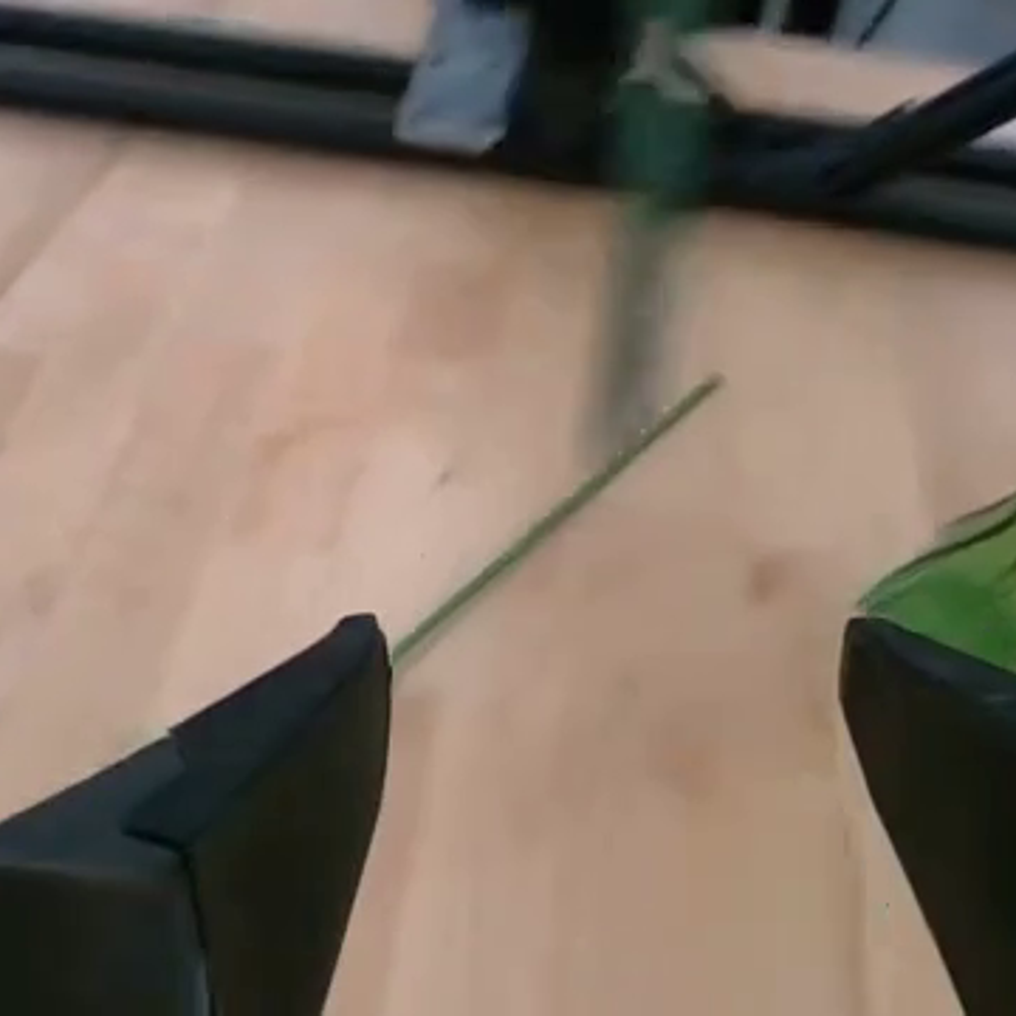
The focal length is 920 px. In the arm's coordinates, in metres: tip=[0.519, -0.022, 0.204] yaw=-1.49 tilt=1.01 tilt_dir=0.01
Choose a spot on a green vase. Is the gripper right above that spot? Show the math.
Green vase: pixel (983, 594)
Going straight down, the gripper lands at: (502, 997)
Offset right in the picture: about 0.156 m
Offset up in the picture: about 0.115 m
Picture right, in the arm's axes = (cos(yaw), sin(yaw)) = (cos(-1.49), sin(-1.49)) = (0.081, -0.997)
Picture up, in the arm's axes = (-sin(yaw), cos(yaw)) = (0.997, 0.081)
Move = offset right * picture right + offset up * picture up = 0.156 * (0.081, -0.997) + 0.115 * (0.997, 0.081) = (0.127, -0.146) m
New position = tip + move = (0.519, -0.022) + (0.127, -0.146) = (0.646, -0.168) m
Length of the move = sqrt(0.127^2 + (-0.146)^2) = 0.194 m
Lined up (within 0.02 m)? 0.194 >= 0.02, so no
